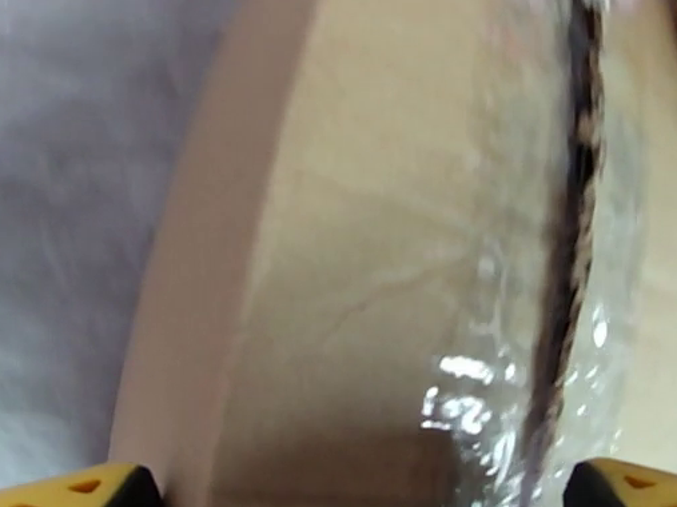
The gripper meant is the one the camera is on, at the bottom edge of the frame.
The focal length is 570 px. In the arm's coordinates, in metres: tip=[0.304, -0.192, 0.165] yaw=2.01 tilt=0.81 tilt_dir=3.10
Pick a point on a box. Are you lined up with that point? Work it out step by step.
Box: pixel (407, 202)
Where the gripper would land if lowered straight down: (382, 493)
Error right in the image ≈ 0.002 m
Error up in the image ≈ 0.051 m
Image right, in the arm's axes = (cos(yaw), sin(yaw)) = (cos(2.01), sin(2.01)) = (-0.425, 0.905)
Image up, in the arm's axes = (-sin(yaw), cos(yaw)) = (-0.905, -0.425)
Move = error right × image right + error up × image up = 0.002 × (-0.425, 0.905) + 0.051 × (-0.905, -0.425) = (-0.047, -0.020) m
New position = tip + move = (0.304, -0.192) + (-0.047, -0.020) = (0.257, -0.212) m
Distance to move = √((-0.047)² + (-0.020)²) = 0.051 m
Lined up (within 0.02 m)? 0.051 ≥ 0.02, so no
